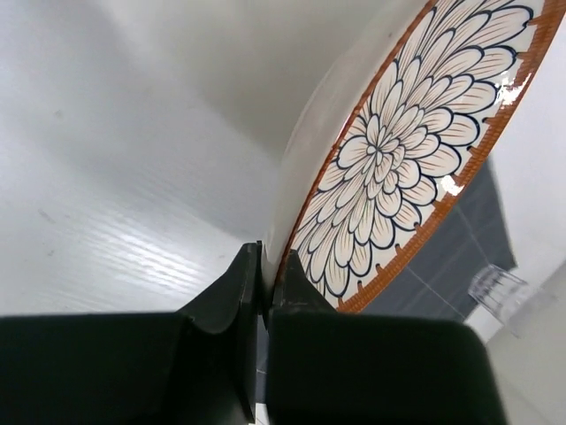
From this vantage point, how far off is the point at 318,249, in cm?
17.8
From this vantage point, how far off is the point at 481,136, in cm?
21.2
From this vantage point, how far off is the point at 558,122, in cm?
40.7
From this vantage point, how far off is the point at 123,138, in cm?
17.6
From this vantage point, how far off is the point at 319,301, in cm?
8.8
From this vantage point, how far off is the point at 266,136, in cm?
21.4
